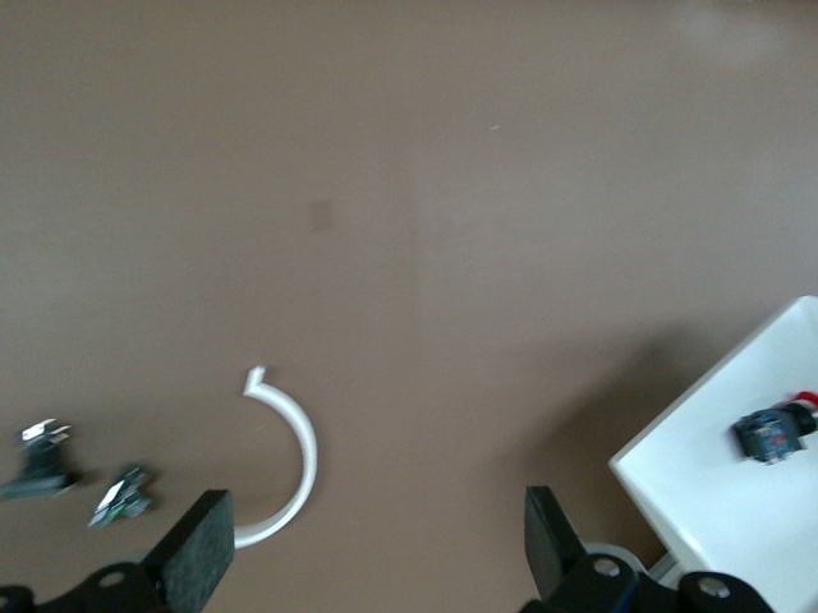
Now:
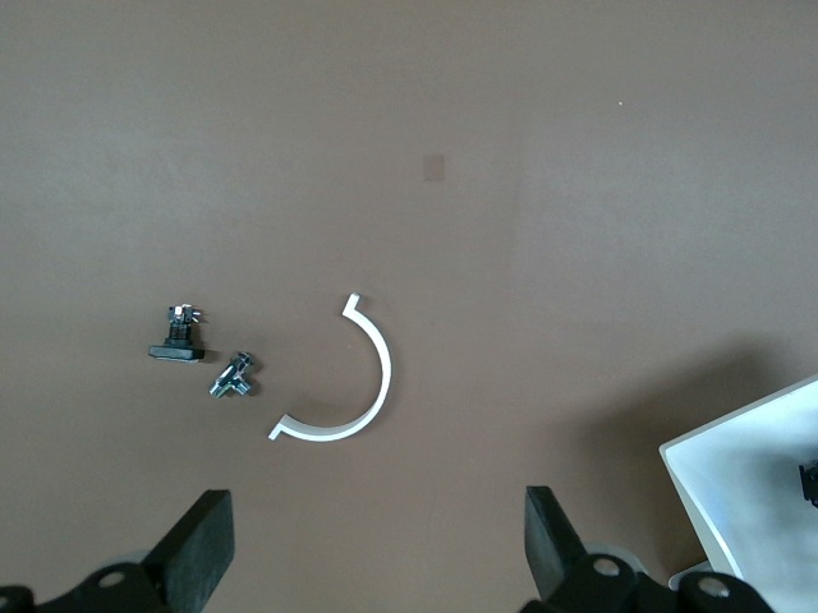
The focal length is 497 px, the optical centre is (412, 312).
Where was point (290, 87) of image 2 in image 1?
[140, 148]
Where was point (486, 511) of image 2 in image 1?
[446, 570]
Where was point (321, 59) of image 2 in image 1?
[172, 114]
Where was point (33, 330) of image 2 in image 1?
out of view
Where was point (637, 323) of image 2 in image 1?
[553, 338]
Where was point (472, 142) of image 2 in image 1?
[356, 183]
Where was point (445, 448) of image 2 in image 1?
[390, 514]
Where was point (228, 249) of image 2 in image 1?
[92, 344]
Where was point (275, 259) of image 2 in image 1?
[154, 345]
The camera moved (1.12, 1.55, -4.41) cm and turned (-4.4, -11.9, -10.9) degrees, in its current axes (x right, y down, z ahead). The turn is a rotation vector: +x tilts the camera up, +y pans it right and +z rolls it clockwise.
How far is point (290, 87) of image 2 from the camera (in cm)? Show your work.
In image 1: (140, 148)
Lens distortion: small
With the camera's turn undone = (140, 148) rotated by (4.4, 11.9, 10.9) degrees = (292, 82)
Disparity in y = 82 − 87 = -5 px, too small to triangulate
Estimated depth ≈ 54.0 cm
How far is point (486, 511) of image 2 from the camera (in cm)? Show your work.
In image 1: (446, 570)
Lens distortion: small
With the camera's turn undone = (446, 570) rotated by (4.4, 11.9, 10.9) degrees = (503, 541)
Disparity in y = 541 − 511 = 30 px
Pixels from centre = 541 − 312 = 229 px
Depth = (focal length × move down − pixels from centre × move ahead) ÷ disparity = (497 × 1.55 − 229 × (-4.41)) ÷ 30 = (770.35 − (-1009.89)) ÷ 30 = 1780.24 ÷ 30 = 59.3 cm
